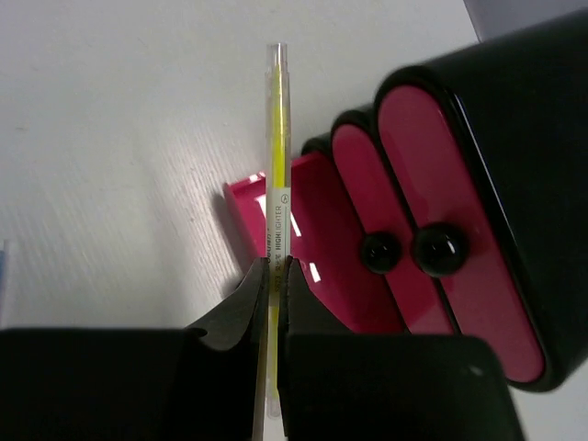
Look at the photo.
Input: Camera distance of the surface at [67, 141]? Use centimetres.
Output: That's 27.1 centimetres.
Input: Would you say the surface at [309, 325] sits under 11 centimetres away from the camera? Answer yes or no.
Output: Yes
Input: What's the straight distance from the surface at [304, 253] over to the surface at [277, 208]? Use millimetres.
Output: Approximately 184 millimetres.
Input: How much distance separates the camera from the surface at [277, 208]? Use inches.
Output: Looks like 5.6 inches.
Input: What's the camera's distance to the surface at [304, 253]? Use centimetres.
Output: 32.2 centimetres or so.
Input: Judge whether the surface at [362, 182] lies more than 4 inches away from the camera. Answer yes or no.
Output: Yes
